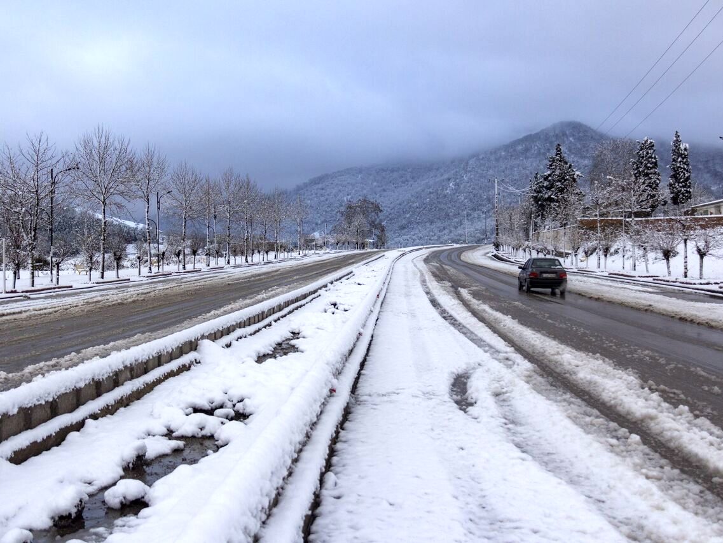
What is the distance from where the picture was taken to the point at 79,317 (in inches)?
475

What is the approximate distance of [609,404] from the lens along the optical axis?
17.4 ft

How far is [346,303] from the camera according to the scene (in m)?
13.9

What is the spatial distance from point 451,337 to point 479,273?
79.4 feet

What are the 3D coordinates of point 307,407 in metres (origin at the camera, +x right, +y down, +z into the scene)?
(-0.52, 1.30, 4.47)

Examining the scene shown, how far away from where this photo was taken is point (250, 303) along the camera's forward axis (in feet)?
46.6

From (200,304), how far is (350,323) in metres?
7.44

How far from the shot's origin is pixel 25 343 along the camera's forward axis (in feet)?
27.6

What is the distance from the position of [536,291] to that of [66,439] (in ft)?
64.5

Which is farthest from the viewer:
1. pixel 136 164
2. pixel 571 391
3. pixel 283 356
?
pixel 136 164

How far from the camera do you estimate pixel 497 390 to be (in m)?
5.90

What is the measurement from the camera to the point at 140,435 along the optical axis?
4.34 metres

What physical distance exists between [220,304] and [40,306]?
19.9 feet

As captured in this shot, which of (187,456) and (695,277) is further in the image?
(695,277)

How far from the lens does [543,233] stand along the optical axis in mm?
73616

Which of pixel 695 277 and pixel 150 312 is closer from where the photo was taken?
pixel 150 312

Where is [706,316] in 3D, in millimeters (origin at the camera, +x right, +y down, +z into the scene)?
(9072, 1173, 12625)

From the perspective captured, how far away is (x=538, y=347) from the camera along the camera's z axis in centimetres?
844

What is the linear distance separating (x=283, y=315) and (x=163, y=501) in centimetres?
897

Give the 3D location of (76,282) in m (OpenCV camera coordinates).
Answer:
(-20.62, 0.79, 33.20)

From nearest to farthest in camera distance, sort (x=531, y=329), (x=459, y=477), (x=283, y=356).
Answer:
(x=459, y=477) < (x=283, y=356) < (x=531, y=329)

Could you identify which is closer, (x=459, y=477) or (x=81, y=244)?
(x=459, y=477)

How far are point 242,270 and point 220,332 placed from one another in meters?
34.3
